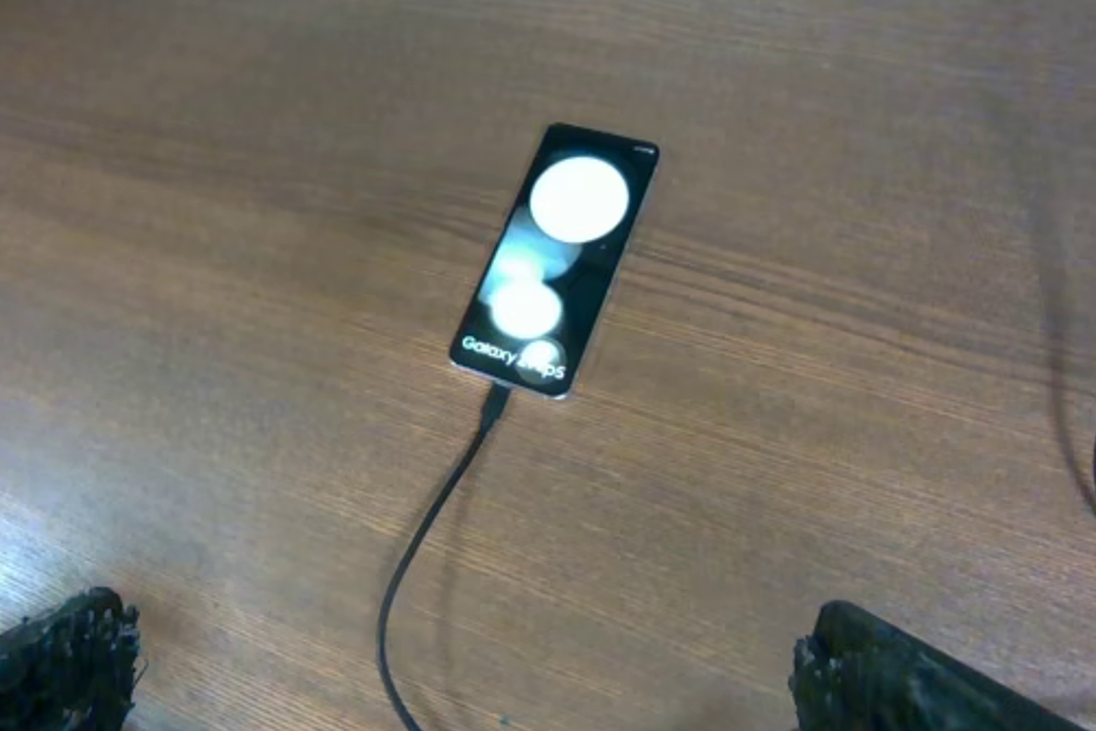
[request] Looking at the phone, how wide is it?
[reply] ~70mm
